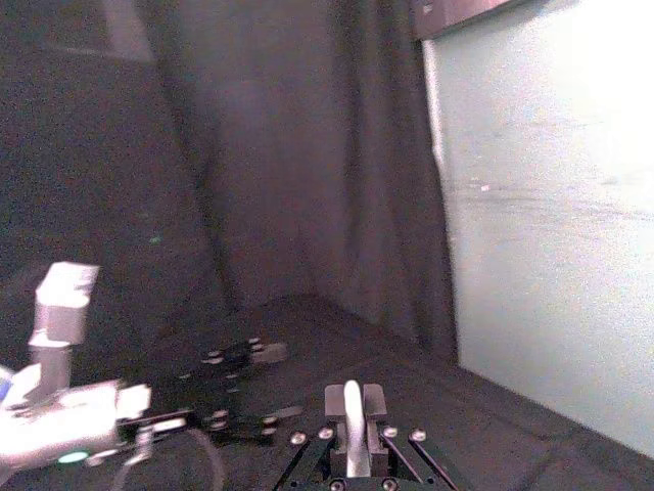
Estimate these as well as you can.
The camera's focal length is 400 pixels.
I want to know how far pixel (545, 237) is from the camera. 27.8 inches
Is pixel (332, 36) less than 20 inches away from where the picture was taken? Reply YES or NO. NO
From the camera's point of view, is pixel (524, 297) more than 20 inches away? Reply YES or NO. YES
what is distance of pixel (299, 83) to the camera 30.6 inches
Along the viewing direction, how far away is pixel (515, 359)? 32.8 inches
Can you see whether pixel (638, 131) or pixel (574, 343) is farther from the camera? Pixel (574, 343)
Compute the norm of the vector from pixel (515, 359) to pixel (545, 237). 11.1 inches
